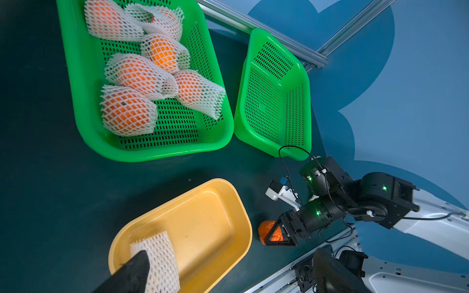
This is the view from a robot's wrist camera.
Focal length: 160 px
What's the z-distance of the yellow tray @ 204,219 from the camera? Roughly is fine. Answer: 37cm
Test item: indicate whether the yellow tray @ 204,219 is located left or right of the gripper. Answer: left
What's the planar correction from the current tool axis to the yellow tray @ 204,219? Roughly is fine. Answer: left by 6cm / down by 20cm
